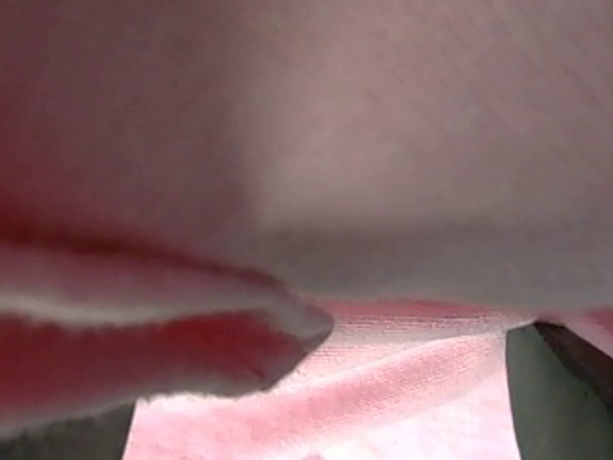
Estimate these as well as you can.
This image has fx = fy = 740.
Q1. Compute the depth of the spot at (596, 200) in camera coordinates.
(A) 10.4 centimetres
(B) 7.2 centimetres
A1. (A) 10.4 centimetres

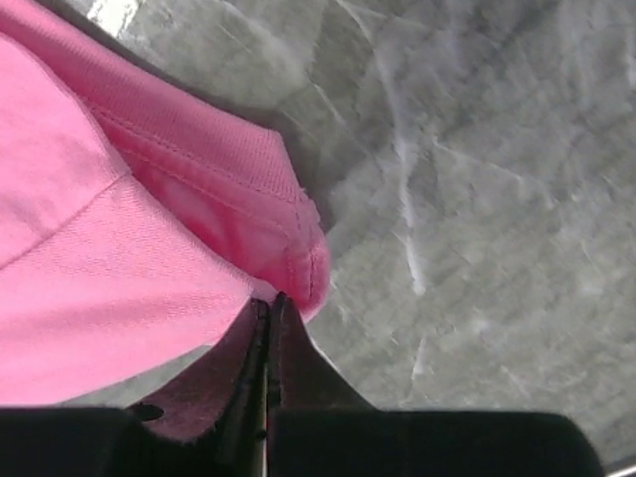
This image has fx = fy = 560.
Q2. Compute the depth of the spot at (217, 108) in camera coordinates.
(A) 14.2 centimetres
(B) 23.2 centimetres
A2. (A) 14.2 centimetres

